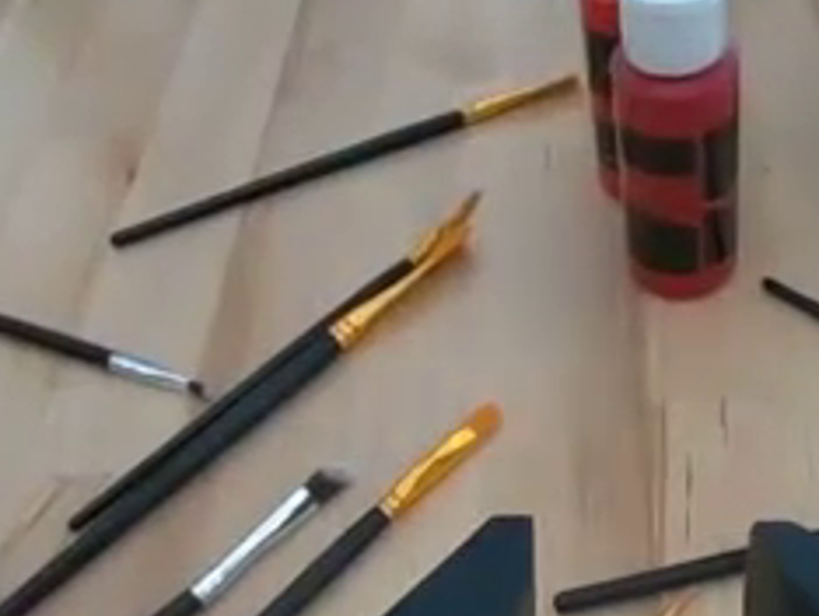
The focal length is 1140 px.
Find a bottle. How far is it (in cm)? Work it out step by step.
Position in the image: (673, 64)
Edge pixels: (617, 122), (736, 122)
Span in the image = 736 - 617 = 119 px
Real span ≈ 3.1 cm
Distance = focal length · real span / span in the image = 1140 · 3.1 / 119 = 29.7 cm
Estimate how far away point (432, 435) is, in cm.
32.5
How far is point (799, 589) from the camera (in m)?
0.09
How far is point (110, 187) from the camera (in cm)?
41.3
